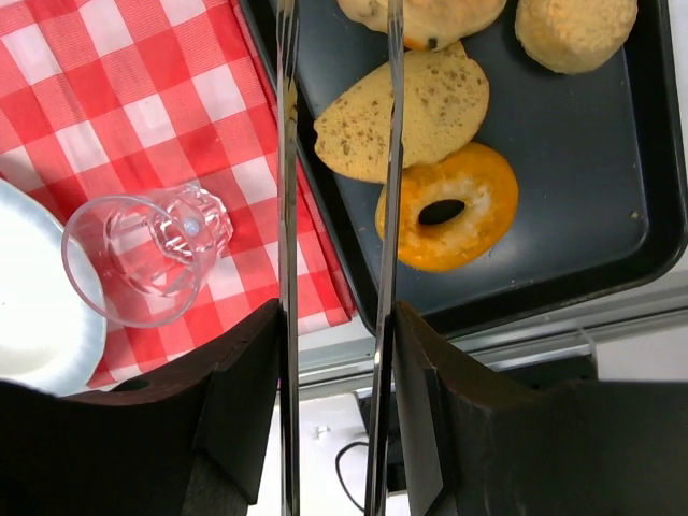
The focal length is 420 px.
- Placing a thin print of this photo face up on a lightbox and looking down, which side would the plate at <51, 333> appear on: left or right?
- left
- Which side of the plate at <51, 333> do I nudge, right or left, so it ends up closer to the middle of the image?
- left
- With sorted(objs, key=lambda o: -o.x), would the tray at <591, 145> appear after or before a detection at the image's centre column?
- before
